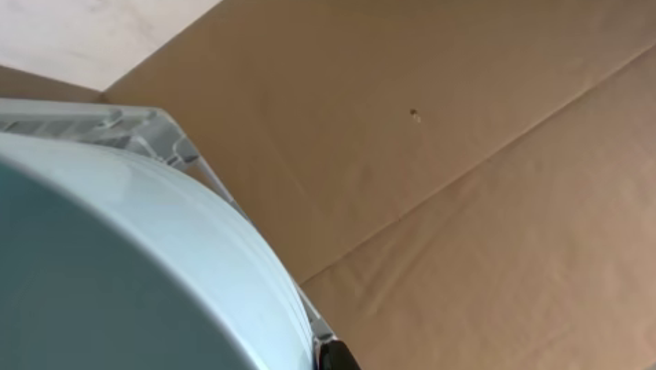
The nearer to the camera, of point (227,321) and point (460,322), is point (227,321).
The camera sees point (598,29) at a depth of 65 cm.
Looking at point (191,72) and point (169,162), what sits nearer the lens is point (169,162).
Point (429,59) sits 65 cm from the camera.
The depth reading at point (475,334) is 68 cm.
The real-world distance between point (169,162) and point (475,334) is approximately 51 cm.
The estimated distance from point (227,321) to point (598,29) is 74 cm.
